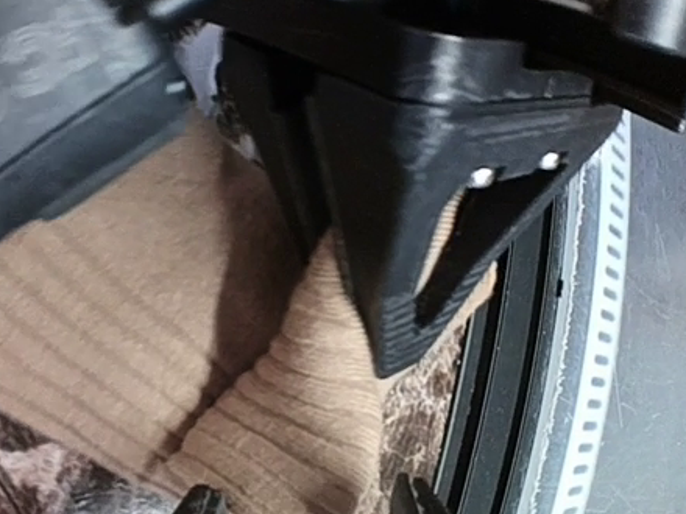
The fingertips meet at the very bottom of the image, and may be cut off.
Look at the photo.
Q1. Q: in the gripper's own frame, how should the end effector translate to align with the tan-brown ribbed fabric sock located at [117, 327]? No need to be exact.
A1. 0.04 m left; 0.02 m up

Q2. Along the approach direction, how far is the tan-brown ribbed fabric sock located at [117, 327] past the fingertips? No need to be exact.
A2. 0.03 m

